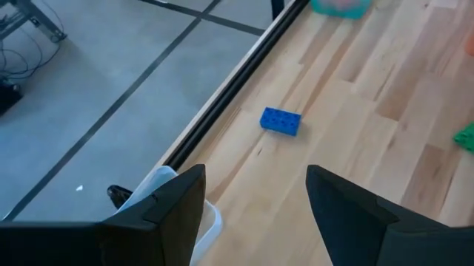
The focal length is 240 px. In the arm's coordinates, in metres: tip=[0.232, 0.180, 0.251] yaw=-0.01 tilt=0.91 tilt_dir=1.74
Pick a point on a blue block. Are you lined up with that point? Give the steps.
Blue block: pixel (278, 120)
Where the gripper would land if lowered straight down: (290, 244)
Error right in the image ≈ 0.003 m
Error up in the image ≈ 0.190 m
Image right, in the arm's axes = (cos(yaw), sin(yaw)) = (cos(-0.01), sin(-0.01)) = (1.000, -0.010)
Image up, in the arm's axes = (-sin(yaw), cos(yaw)) = (0.010, 1.000)
Move = error right × image right + error up × image up = 0.003 × (1.000, -0.010) + 0.190 × (0.010, 1.000) = (0.005, 0.190) m
Goal = tip + move = (0.232, 0.180) + (0.005, 0.190) = (0.237, 0.370) m
Distance to move = √(0.005² + 0.190²) = 0.190 m
Lined up (within 0.02 m)? 0.190 ≥ 0.02, so no
